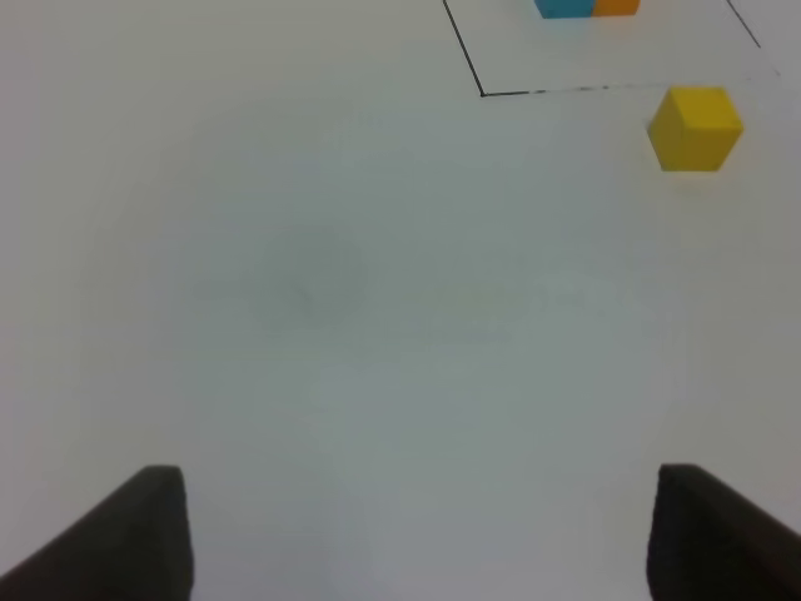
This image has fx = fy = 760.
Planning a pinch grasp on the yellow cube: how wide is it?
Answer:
59 millimetres
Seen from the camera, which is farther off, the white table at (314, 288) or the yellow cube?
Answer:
the yellow cube
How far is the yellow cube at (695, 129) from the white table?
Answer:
261 millimetres
